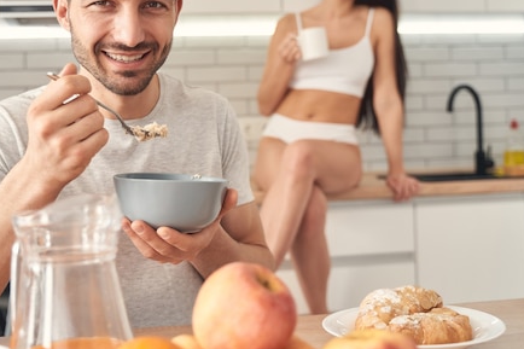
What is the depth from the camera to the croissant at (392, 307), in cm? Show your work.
Opposite edges: (354, 327), (440, 295)
Actual size across the line of sight ≈ 12.8 cm
Size in pixels = √((440 − 354)² + (327 − 295)²) = 92 px
Focal length ≈ 660 px
Depth = focal length × actual size ÷ size in pixels = 660 × 12.8 ÷ 92 = 91.8 cm
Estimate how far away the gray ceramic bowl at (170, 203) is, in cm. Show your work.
Opposite edges: (115, 190), (225, 198)
Actual size across the line of sight ≈ 13.1 cm
Size in pixels = √((225 − 115)² + (198 − 190)²) = 110 px
Depth = focal length × actual size ÷ size in pixels = 660 × 13.1 ÷ 110 = 78.6 cm
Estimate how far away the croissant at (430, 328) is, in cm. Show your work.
Opposite edges: (389, 329), (470, 322)
Actual size across the line of sight ≈ 10.5 cm
Size in pixels = √((470 − 389)² + (329 − 322)²) = 81 px
Depth = focal length × actual size ÷ size in pixels = 660 × 10.5 ÷ 81 = 85.6 cm
